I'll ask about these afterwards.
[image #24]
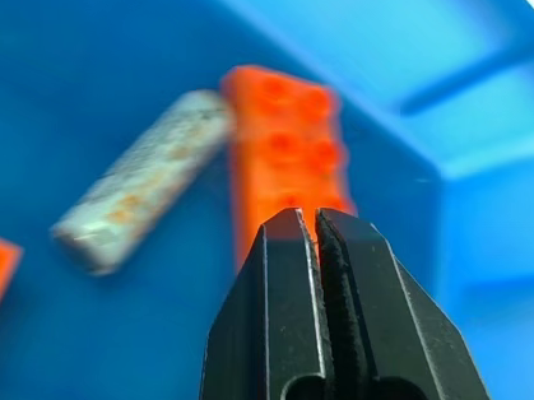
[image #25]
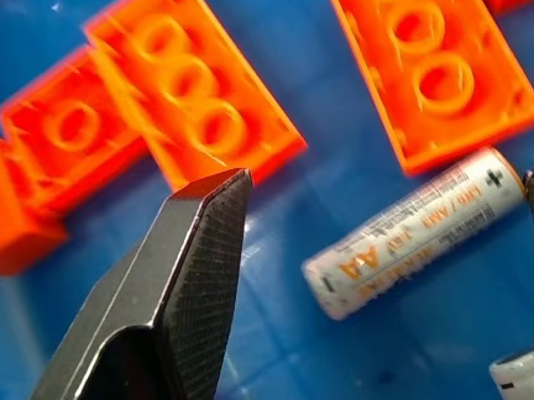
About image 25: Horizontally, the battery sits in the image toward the right.
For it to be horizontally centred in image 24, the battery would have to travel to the right.
